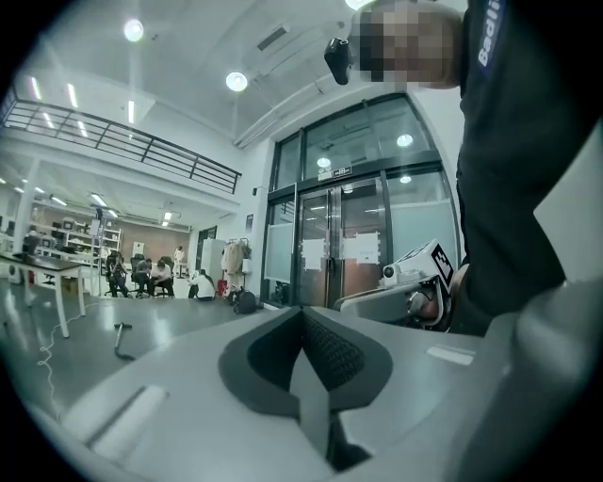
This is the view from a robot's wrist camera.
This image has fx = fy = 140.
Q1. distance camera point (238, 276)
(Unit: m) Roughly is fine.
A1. 2.93 m from the camera.

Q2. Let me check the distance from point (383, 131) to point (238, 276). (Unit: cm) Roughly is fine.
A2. It comes to 415 cm.

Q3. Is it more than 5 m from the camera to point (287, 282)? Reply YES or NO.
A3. NO

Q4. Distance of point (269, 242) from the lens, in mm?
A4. The depth is 3262 mm.

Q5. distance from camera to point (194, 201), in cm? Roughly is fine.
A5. I'd estimate 298 cm.

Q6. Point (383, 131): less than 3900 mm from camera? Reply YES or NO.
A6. YES

